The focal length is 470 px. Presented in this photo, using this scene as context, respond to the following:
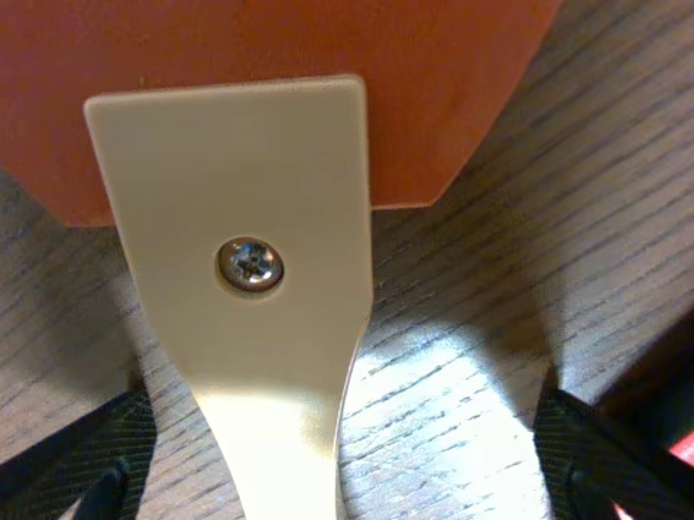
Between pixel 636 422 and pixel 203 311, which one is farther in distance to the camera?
pixel 636 422

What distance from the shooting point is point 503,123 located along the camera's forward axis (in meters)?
0.072

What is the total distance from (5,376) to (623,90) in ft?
0.402

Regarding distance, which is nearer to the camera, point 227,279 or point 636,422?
point 227,279

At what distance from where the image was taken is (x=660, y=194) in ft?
0.253

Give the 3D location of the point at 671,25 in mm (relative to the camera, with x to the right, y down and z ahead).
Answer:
(46, -33, 66)

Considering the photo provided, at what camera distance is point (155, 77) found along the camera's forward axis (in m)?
0.056

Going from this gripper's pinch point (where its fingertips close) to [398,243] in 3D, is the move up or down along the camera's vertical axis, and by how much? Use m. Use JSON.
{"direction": "up", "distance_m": 0.037}

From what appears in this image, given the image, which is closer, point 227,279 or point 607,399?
point 227,279

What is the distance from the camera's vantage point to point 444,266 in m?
0.083

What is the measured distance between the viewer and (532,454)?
101 mm

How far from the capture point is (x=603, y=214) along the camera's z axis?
78mm

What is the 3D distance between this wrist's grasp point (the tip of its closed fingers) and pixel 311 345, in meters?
0.033

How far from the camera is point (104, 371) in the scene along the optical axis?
0.092 meters

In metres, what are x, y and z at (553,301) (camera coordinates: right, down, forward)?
(0.037, 0.007, 0.085)

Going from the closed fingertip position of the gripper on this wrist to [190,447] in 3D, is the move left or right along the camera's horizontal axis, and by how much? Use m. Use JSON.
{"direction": "left", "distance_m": 0.032}

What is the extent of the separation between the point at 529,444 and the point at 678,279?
4.4cm

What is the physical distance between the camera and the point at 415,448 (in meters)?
0.100

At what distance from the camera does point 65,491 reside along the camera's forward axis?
69 mm

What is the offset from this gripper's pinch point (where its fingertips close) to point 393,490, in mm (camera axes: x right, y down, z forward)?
(12, 18, 11)

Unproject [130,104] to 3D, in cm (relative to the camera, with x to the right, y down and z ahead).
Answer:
(-2.6, -1.8, 5.5)

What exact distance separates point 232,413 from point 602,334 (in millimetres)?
69

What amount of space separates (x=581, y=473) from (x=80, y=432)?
0.276 feet

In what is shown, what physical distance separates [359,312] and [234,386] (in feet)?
0.078

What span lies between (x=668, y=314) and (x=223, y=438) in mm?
83
